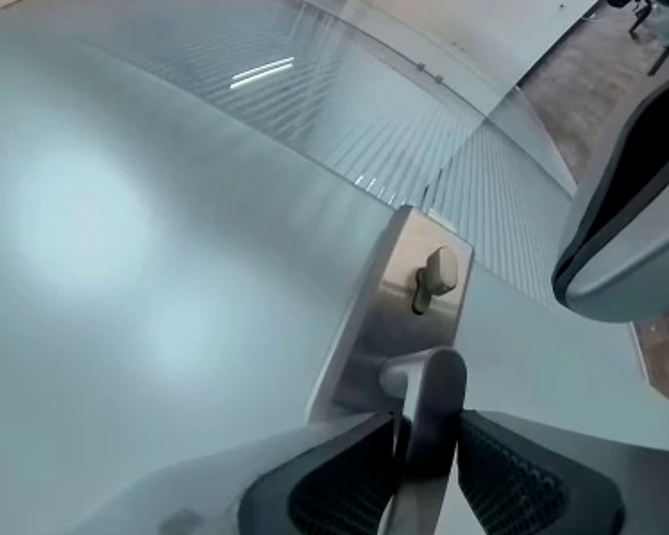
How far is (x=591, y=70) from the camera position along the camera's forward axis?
1403 mm

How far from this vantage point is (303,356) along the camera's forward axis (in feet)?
0.971

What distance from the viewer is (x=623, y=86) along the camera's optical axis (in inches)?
38.94

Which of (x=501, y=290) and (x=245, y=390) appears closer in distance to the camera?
(x=245, y=390)

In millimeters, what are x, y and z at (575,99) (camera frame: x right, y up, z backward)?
(1910, 1525, -1499)

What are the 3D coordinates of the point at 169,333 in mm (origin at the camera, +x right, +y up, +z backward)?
(-172, -64, -271)

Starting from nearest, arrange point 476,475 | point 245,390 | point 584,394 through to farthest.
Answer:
point 476,475 → point 245,390 → point 584,394

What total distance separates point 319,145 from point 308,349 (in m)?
0.370

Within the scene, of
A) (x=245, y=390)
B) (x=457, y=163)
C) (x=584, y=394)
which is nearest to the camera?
(x=245, y=390)

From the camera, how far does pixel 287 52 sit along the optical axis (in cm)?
66.2

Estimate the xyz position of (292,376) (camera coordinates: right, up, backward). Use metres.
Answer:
(-0.048, -0.114, -0.282)

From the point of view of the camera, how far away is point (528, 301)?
1.475ft

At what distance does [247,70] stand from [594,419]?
41.59 inches

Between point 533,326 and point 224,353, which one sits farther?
point 533,326

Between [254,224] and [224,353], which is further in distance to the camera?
[254,224]

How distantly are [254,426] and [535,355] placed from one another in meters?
0.450

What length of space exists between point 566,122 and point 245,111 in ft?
7.853

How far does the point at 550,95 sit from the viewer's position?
76.31 inches

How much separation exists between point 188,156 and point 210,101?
16.1 cm

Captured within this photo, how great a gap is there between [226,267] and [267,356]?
4.51 inches

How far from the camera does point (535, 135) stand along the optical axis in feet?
4.575

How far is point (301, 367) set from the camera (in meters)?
0.290

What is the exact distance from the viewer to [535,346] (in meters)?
0.384
